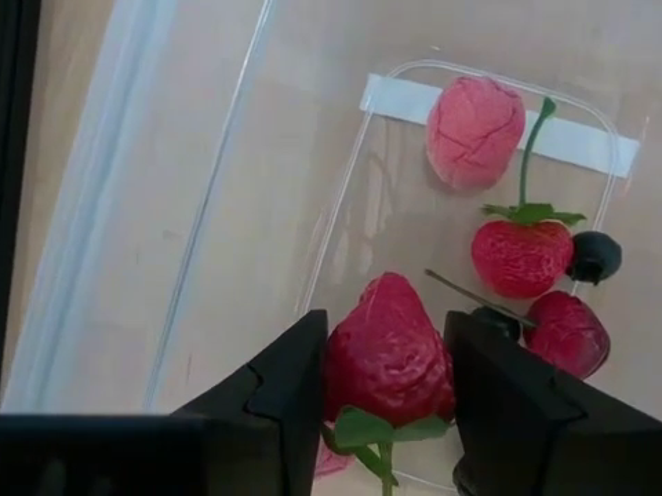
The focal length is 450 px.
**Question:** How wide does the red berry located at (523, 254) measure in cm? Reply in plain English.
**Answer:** A gripper closing on the red berry located at (523, 254) needs an opening of about 2.6 cm.

